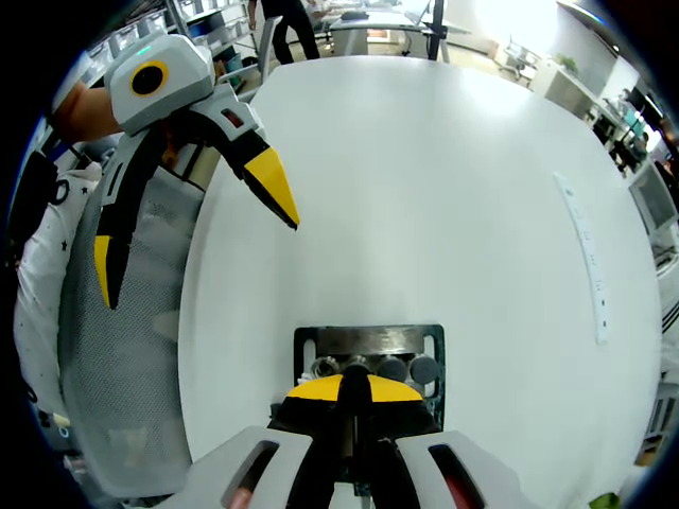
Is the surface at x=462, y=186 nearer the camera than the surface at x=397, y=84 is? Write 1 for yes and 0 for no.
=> 1
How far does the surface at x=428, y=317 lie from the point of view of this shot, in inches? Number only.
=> 8.0
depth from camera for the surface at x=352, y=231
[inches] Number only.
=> 9.2
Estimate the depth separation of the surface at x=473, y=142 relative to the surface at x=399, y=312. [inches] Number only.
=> 2.7
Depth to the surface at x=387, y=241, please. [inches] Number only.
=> 9.0
